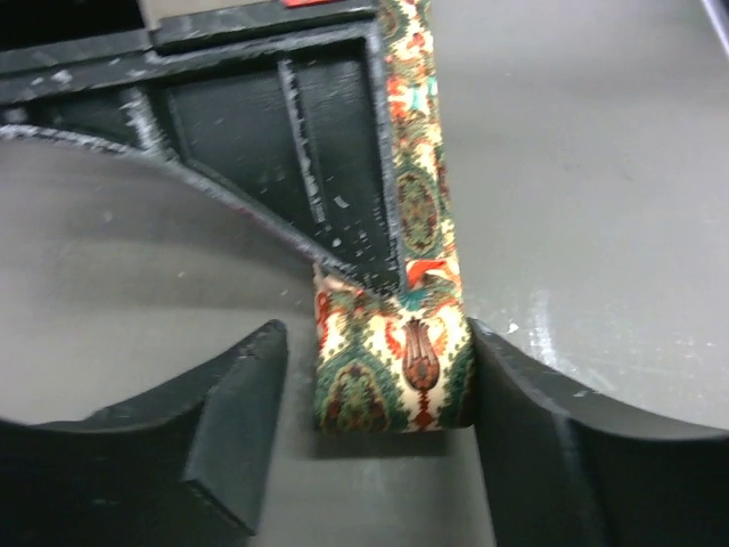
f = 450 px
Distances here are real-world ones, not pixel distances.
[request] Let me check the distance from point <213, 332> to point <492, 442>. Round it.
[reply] Around 10 centimetres
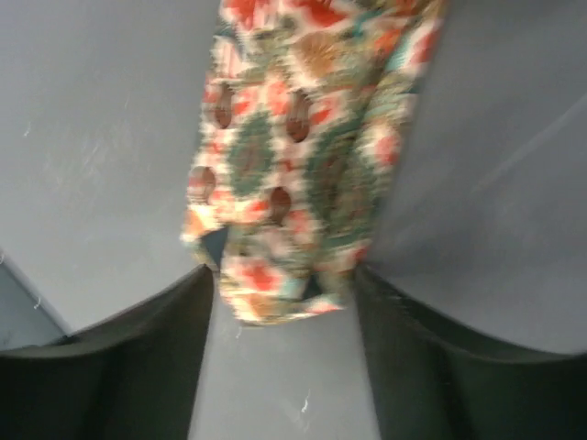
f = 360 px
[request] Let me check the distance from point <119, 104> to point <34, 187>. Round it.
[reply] Around 9 centimetres
